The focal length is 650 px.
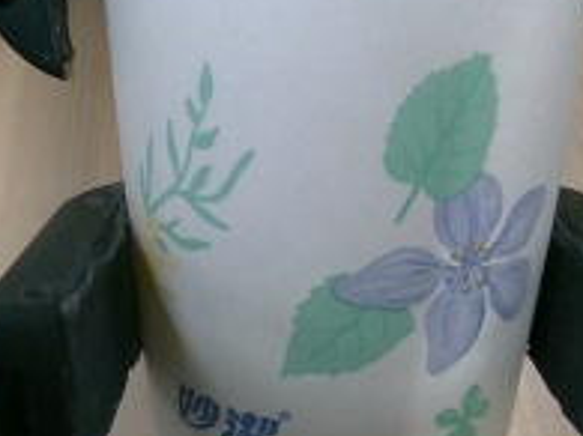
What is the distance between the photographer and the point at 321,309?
2.74 inches

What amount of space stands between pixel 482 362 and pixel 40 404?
5.0 centimetres

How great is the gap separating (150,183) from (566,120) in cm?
4.7

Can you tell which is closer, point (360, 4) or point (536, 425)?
point (360, 4)

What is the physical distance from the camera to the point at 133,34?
69 millimetres

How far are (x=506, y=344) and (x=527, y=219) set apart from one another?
17 millimetres

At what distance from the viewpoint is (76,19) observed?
270 mm

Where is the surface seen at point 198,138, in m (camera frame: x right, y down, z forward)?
(-0.010, -0.008, 0.067)

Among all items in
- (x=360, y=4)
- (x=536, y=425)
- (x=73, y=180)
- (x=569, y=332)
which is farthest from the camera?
(x=73, y=180)

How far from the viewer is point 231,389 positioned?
7.7 cm

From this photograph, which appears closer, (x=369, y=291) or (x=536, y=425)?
(x=369, y=291)

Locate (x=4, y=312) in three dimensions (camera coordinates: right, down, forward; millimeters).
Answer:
(-29, 9, 64)

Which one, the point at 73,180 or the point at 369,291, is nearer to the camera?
the point at 369,291

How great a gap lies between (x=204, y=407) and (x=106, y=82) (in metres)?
0.195

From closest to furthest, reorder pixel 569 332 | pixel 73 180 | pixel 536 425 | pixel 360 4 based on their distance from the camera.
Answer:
1. pixel 360 4
2. pixel 569 332
3. pixel 536 425
4. pixel 73 180

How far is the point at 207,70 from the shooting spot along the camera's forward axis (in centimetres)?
6.4

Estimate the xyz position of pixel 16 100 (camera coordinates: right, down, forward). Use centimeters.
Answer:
(-10.8, -4.7, 25.1)

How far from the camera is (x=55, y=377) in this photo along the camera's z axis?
0.066 meters

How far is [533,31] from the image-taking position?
0.208 ft

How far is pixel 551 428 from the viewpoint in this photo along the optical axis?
0.557 ft

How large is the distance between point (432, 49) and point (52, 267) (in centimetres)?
4.6

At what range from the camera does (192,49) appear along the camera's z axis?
0.064 metres
